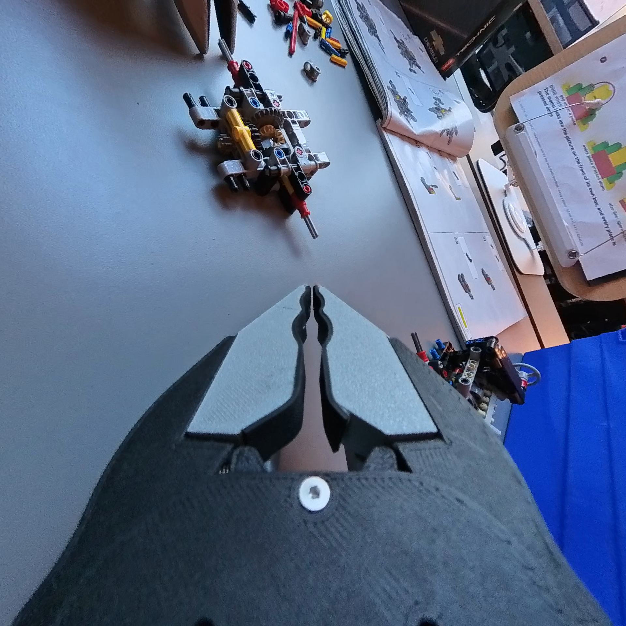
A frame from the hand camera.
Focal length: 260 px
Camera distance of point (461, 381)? About 189 millimetres
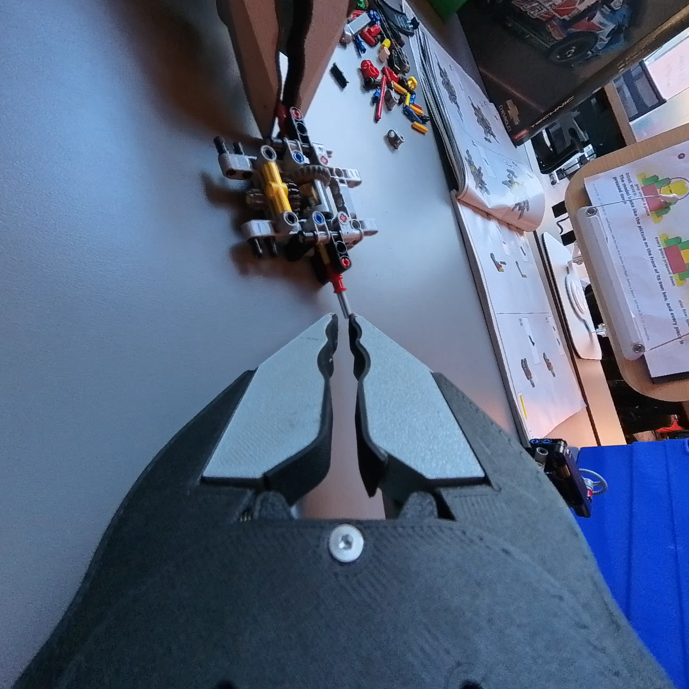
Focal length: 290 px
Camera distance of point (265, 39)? About 133 millimetres
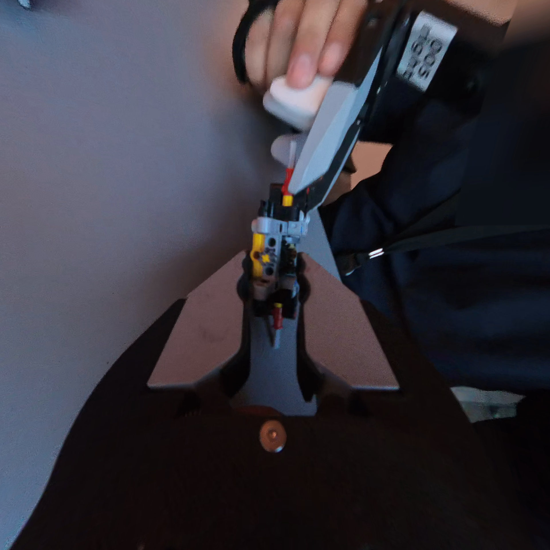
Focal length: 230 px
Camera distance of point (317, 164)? About 133 millimetres
